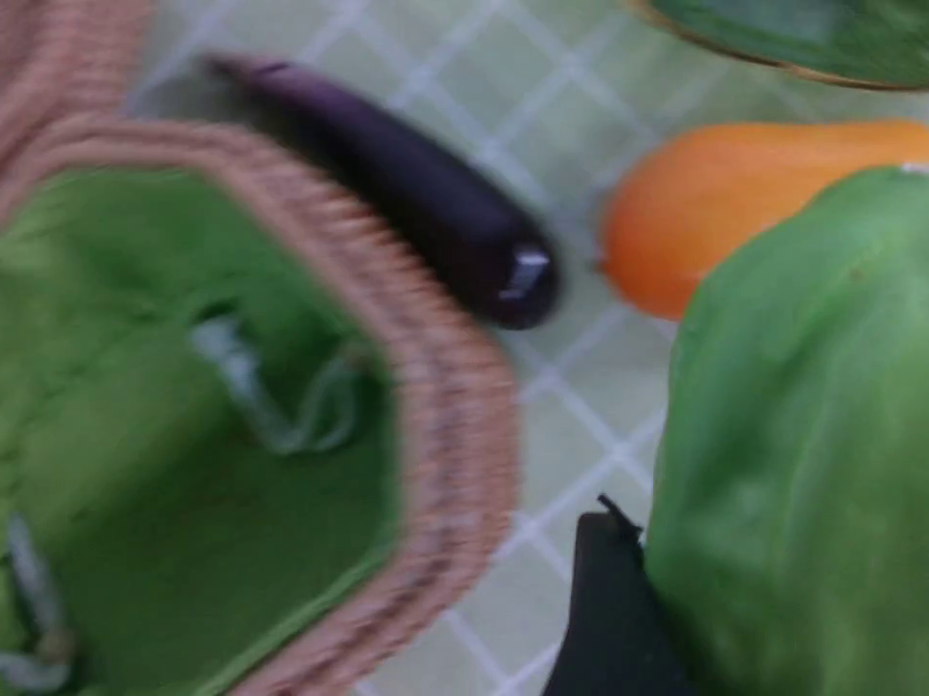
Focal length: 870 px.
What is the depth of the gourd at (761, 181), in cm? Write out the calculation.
Actual size ≈ 10.6 cm
Opposite edges: (602, 268), (871, 122)
Size in the image = √((871 − 602)² + (268 − 122)²) = 306 px
Distance from the camera = focal length × actual size ÷ size in the image = 870 × 10.6 ÷ 306 = 30.1 cm
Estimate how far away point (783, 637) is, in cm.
8.8
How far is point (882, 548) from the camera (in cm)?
8.3
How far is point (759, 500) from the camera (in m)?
0.089
